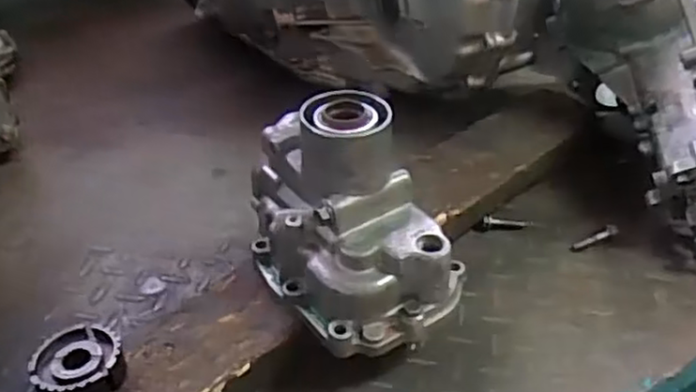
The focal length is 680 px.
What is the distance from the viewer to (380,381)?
1.680ft

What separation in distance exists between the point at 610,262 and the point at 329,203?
1.002 feet

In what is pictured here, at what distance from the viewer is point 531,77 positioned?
3.019 feet

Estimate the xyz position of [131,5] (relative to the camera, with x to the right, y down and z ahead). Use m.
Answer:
(-0.386, -0.341, 1.214)

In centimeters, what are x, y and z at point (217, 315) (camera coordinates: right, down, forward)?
(-9.9, 9.0, 51.2)

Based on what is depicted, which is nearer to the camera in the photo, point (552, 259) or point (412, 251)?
point (412, 251)

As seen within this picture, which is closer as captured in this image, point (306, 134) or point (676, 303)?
point (306, 134)

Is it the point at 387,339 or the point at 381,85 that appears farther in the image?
the point at 381,85

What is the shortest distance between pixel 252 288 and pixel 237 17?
442mm

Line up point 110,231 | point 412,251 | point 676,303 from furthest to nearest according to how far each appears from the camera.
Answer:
point 110,231, point 676,303, point 412,251

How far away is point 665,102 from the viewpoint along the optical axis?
25.44 inches

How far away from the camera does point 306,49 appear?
86.3 centimetres

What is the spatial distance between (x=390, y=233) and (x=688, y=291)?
0.987ft

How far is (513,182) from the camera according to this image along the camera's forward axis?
26.13 inches

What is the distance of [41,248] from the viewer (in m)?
0.655

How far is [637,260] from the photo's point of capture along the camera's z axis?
635 mm

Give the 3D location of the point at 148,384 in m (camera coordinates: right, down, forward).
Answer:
(-0.136, 0.128, 0.462)

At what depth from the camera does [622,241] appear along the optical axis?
0.654m

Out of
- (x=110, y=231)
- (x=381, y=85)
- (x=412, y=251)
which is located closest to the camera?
(x=412, y=251)

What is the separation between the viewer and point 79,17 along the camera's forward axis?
3.658 feet

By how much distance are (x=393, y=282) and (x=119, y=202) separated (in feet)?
1.264

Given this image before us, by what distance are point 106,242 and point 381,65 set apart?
1.249ft

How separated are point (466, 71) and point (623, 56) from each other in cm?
16.3
